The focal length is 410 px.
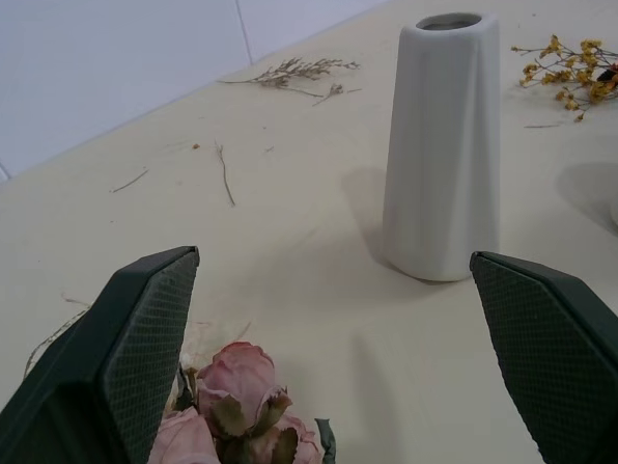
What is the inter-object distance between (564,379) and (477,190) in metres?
0.15

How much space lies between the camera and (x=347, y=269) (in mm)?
276

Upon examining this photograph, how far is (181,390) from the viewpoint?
0.16 meters

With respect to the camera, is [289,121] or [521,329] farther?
[289,121]

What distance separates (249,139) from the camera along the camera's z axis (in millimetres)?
456

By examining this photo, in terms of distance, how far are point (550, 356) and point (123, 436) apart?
7.3cm

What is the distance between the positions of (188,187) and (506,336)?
35.7 centimetres

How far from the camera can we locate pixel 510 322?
0.09m

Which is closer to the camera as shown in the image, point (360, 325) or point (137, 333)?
point (137, 333)

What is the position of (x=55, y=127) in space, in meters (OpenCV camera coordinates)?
(-0.321, -0.133, 0.513)

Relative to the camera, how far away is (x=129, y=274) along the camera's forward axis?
0.250 ft

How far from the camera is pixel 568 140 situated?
0.35 metres

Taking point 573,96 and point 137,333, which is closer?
point 137,333

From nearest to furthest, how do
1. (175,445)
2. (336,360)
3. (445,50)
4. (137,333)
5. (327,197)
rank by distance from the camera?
(137,333) < (175,445) < (445,50) < (336,360) < (327,197)

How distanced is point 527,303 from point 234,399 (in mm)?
107

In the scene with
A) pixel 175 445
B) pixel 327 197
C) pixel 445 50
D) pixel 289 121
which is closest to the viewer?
pixel 175 445

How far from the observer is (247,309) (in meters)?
0.26

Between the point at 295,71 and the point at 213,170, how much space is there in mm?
255

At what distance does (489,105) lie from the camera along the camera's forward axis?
0.19 metres

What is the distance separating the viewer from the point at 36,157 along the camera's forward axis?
1.681ft

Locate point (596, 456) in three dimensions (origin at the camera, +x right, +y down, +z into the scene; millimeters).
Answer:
(44, 34, 62)

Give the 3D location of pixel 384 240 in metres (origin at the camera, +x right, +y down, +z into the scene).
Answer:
(0.047, 0.005, 0.258)

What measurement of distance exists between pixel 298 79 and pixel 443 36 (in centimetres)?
43.2
